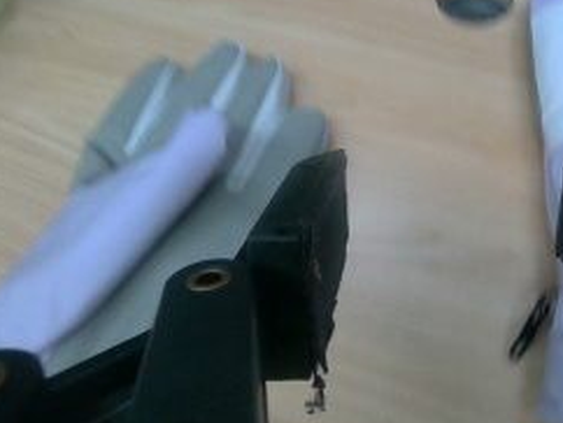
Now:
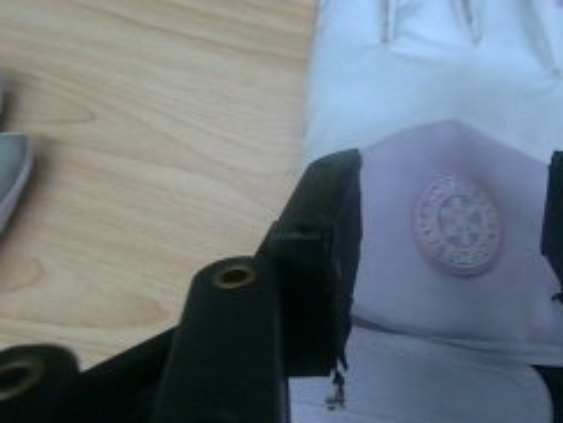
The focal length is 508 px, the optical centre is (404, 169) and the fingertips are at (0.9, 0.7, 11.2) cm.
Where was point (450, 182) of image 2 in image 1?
out of view
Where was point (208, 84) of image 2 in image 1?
[439, 84]
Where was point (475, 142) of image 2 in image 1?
out of view
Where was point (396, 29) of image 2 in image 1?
out of view
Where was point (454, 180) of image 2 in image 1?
out of view
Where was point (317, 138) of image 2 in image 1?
[560, 110]
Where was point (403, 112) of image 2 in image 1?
out of view
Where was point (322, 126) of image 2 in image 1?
out of view
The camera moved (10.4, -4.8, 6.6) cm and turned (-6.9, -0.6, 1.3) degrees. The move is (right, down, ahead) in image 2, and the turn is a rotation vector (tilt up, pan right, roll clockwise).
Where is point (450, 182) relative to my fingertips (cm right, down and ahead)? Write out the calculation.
Match in image 1: out of view, so can't triangulate
Depth by eye ≈ 15.0 cm
Right of the camera = (x − centre x) × depth / focal length = (450 − 404) × 15.0 / 508 = 1.4 cm
Down from the camera = (y − centre y) × depth / focal length = (182 − 169) × 15.0 / 508 = 0.4 cm
Offset = (right, down, depth) − fingertips = (1.4, 0.4, 15.0) − (0.9, 0.7, 11.2) = (0.5, -0.3, 3.8) cm
If I closed now, would that point be between the fingertips? no
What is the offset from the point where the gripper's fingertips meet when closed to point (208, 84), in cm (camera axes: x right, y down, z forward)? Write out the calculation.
Match in image 1: (439, 84)
Lens distortion: small
Corrected for the turn = (439, 84) rotated by (6.9, 0.6, -1.3) degrees = (443, 19)
Disparity in x = 443 − 208 = 235 px
Pixels from centre = 443 − 404 = 39 px
Depth = (focal length × move right − pixels from centre × move ahead) / disparity = (508 × 10.4 − 39 × 6.6) / 235 = (5283.2 − 257.4) / 235 = 5025.8 / 235 = 21.4 cm
Right of the camera = (x − centre x) × depth / focal length = (208 − 404) × 21.4 / 508 = -8.3 cm
Down from the camera = (y − centre y) × depth / focal length = (84 − 169) × 21.4 / 508 = -3.6 cm
Offset = (right, down, depth) − fingertips = (-8.3, -3.6, 21.4) − (0.9, 0.7, 11.2) = (-9.2, -4.3, 10.2) cm
If I closed now, would that point be between the fingertips? no
